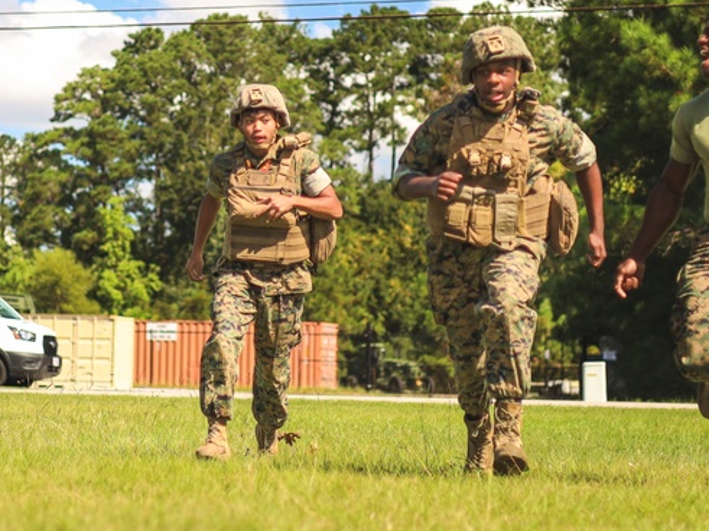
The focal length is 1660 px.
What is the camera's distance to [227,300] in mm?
9017

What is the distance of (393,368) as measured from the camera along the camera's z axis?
151 feet

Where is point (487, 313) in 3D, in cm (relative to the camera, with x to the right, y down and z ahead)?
(65, 24, 812)

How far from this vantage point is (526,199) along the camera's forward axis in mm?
8357

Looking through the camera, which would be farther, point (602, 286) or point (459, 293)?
point (602, 286)

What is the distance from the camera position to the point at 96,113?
72.5m

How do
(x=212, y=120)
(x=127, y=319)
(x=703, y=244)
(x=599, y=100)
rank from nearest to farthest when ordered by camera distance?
1. (x=703, y=244)
2. (x=599, y=100)
3. (x=127, y=319)
4. (x=212, y=120)

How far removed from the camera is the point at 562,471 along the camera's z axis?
8923 mm

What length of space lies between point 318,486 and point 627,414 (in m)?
14.1

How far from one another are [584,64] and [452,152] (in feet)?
71.3

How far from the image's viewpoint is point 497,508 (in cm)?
636

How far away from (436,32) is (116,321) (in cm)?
2677

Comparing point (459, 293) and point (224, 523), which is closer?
point (224, 523)

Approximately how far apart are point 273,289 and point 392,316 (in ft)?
137

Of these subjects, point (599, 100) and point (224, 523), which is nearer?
point (224, 523)

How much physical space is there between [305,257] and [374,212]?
2159 inches

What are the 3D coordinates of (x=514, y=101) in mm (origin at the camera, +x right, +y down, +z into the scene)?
(813, -831, 8380)

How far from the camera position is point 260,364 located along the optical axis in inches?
370

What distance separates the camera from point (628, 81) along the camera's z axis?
89.4ft

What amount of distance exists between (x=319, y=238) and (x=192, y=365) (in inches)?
1507

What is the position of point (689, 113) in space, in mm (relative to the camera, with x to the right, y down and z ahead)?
(1661, -755, 8149)

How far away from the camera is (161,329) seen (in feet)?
153

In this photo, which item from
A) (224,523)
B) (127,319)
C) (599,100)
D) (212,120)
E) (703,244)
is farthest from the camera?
(212,120)
